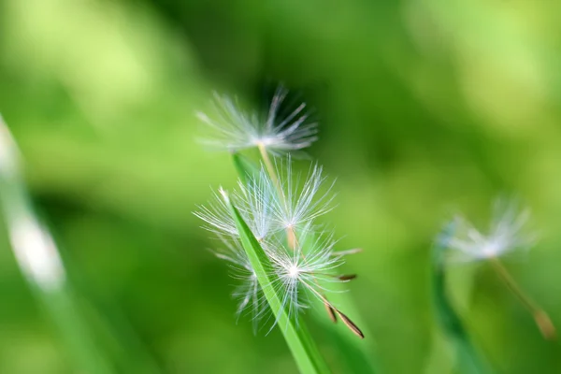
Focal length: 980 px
### Give me the width of the dandelion seed at [498, 248], please. [cm] Just the number.
0.8

### What's the camera's distance to the thin seed stalk at [525, 301] in cm? Just the number.
7.7

### How far is the dandelion seed head at [258, 129] from me, looking through this camera in cm? Just the number.
9.2

